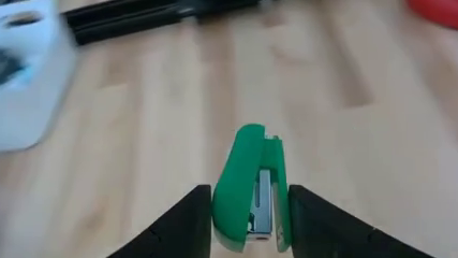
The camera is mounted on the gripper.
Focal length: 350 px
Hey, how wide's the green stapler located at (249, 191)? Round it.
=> Looks like 2 centimetres.
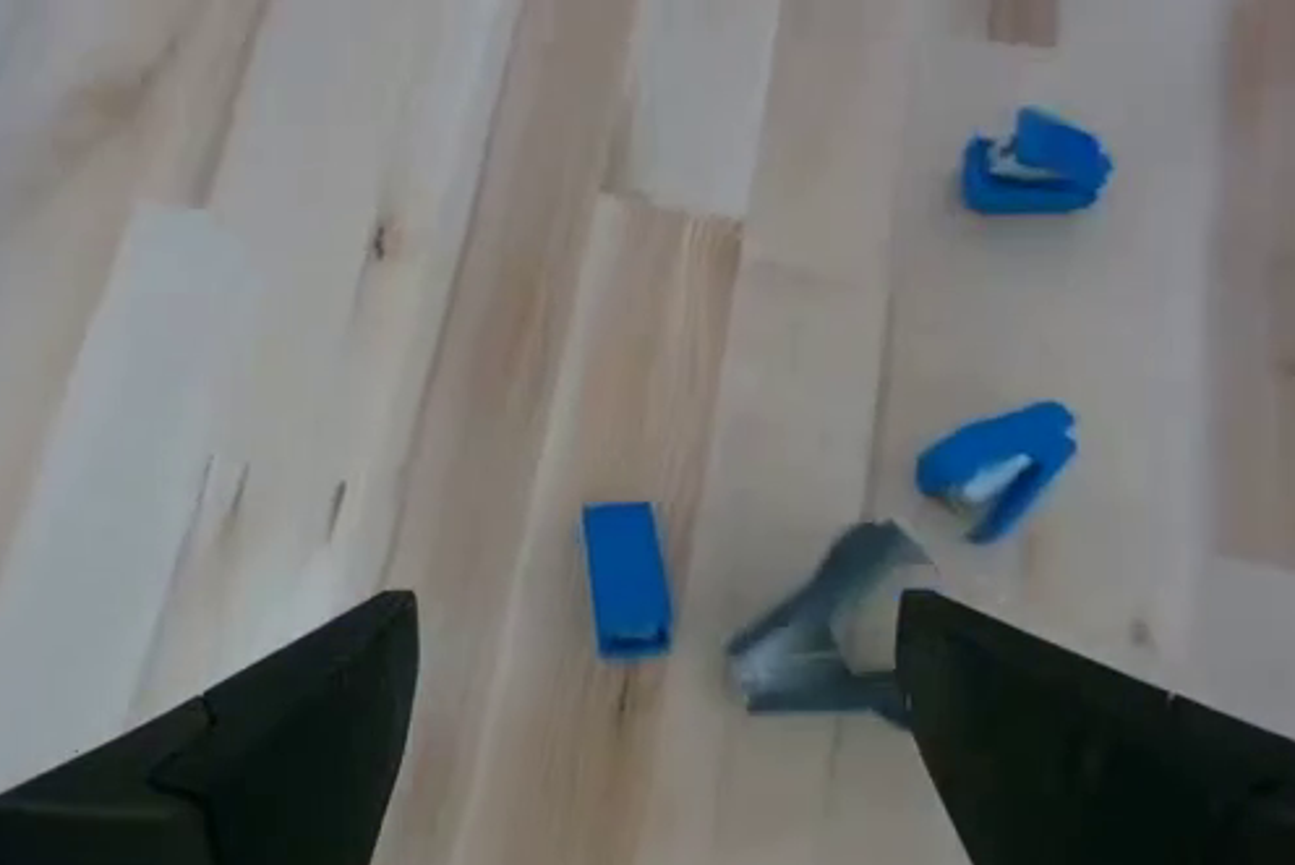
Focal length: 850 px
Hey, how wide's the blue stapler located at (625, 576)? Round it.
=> Looks like 2 centimetres.
